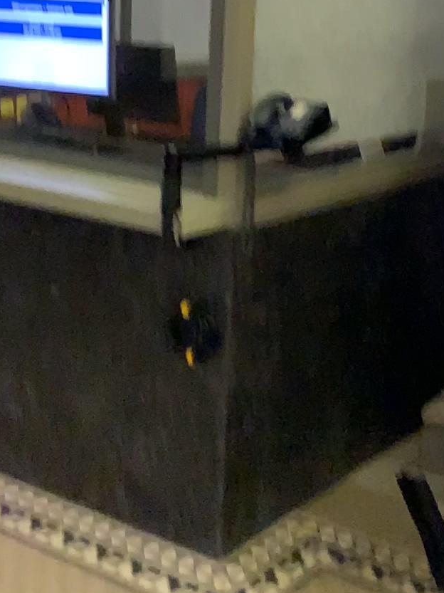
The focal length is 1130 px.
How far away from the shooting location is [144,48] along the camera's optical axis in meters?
4.69

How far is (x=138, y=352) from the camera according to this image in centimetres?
325

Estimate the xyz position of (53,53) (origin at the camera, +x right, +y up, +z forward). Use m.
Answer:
(-0.54, 0.78, 3.61)

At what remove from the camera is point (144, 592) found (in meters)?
3.06

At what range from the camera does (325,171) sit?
3.21m

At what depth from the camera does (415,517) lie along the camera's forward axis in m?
3.27

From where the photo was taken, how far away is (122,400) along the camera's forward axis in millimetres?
3320

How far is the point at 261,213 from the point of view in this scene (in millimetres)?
2957

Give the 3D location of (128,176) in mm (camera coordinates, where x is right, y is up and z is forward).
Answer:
(-251, 320, 3032)

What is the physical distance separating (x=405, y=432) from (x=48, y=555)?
52.3 inches

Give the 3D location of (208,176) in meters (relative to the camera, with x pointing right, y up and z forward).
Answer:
(-0.04, 0.30, 2.87)

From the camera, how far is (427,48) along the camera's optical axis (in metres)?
3.85

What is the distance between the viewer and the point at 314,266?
10.9 ft
